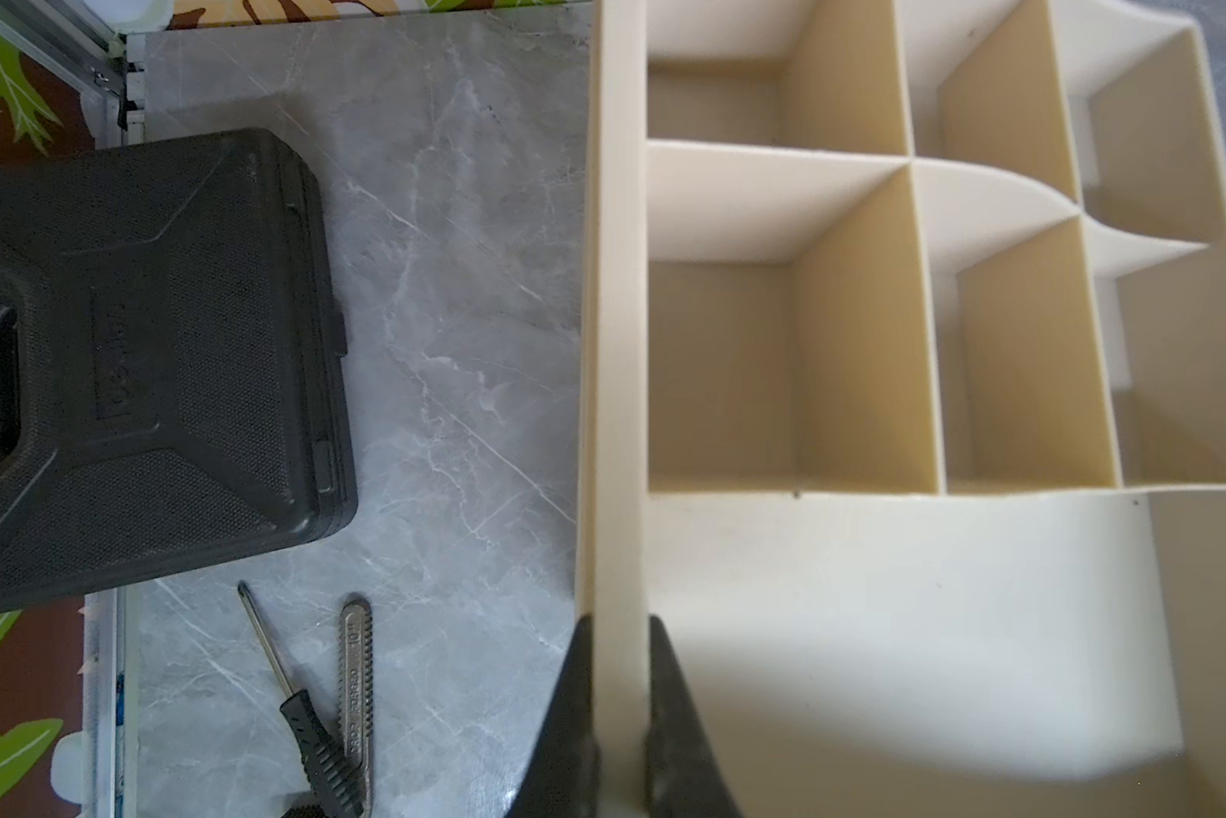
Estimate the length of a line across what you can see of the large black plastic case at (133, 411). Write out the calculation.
Physical span ~ 22.6 cm
Endpoints: (93, 154), (160, 575)
Apparent span = sqrt((160 - 93)**2 + (575 - 154)**2) = 426 px
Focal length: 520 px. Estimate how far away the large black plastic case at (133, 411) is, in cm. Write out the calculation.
Distance from the camera = focal length * physical span / apparent span = 520 * 22.6 / 426 = 27.6 cm
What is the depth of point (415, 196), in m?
0.37
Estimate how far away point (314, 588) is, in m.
0.33
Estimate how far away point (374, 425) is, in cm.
34.6
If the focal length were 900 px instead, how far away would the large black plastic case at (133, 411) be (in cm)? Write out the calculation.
Distance from the camera = focal length * physical span / apparent span = 900 * 22.6 / 426 = 47.7 cm
